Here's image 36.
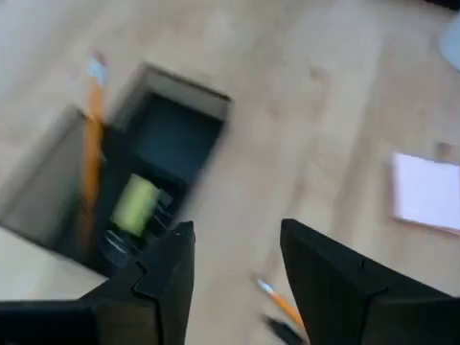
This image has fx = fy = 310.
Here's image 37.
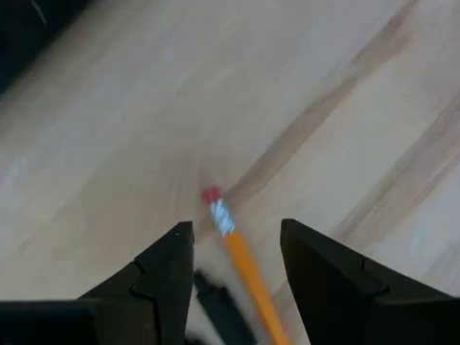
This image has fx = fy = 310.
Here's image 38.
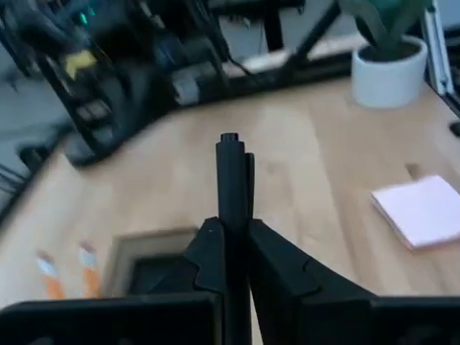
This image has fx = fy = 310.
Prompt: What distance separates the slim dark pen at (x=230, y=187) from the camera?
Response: 10.1 cm

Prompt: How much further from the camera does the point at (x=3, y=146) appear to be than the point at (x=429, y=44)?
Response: 229.7 cm

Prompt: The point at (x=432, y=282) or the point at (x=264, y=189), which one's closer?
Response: the point at (x=432, y=282)

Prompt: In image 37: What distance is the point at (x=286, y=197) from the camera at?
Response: 14.2 cm

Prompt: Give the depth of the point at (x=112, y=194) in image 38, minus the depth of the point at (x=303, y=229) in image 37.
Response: 40.6 cm

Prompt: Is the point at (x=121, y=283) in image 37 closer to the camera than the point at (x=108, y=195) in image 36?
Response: yes

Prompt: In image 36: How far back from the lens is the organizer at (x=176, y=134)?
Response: 34.8 cm

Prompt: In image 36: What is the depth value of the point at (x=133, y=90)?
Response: 36.7 cm

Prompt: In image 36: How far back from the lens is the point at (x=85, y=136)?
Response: 33.6 cm

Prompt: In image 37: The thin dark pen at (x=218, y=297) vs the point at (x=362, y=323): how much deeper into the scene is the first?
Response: 7.3 cm

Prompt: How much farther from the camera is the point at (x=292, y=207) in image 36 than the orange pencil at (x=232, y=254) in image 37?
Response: 19.9 cm

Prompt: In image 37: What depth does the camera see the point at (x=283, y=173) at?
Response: 14.1 cm

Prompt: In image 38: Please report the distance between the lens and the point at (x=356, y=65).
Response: 48.9 cm

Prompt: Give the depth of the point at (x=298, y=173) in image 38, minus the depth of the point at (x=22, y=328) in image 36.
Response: 40.5 cm

